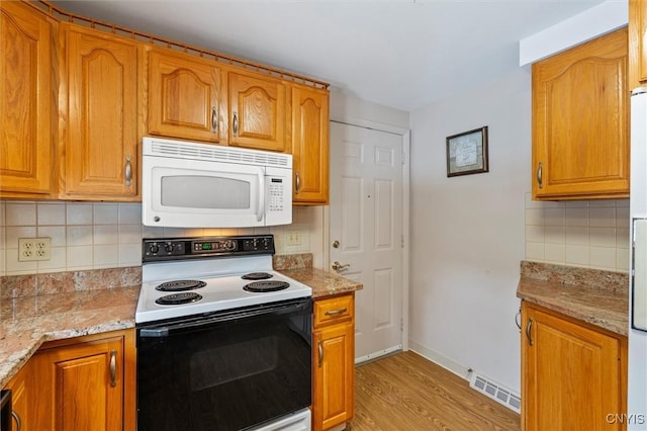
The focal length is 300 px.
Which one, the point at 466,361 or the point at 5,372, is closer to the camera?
the point at 5,372

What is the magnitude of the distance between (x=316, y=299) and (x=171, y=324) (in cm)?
72

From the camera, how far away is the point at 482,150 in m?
2.27

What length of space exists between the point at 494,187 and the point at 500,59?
0.85m

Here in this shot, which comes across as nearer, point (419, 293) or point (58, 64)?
point (58, 64)

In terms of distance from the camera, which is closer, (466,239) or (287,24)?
(287,24)

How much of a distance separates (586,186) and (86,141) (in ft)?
7.91

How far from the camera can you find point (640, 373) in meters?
1.07

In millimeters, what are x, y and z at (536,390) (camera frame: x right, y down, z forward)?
(1059, 868, 1495)

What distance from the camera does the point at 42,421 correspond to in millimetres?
1070

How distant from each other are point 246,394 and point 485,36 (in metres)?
2.28

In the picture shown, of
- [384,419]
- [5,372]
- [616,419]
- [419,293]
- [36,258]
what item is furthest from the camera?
[419,293]

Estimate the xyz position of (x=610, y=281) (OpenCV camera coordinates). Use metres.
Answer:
(1.54, 0.36, 1.61)

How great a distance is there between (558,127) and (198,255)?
6.98ft

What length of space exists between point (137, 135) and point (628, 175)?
231 centimetres

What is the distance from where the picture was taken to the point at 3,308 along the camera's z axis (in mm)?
1312

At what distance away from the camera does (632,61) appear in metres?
1.22

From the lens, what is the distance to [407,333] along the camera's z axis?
2.88 m

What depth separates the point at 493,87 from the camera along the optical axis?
7.24 ft

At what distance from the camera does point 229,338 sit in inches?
55.0

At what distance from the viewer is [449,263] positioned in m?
2.54

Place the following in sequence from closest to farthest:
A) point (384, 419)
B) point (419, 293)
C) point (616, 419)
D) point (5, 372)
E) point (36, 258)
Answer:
point (5, 372)
point (616, 419)
point (36, 258)
point (384, 419)
point (419, 293)

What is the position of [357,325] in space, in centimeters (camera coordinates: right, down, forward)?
(29, 95, 260)
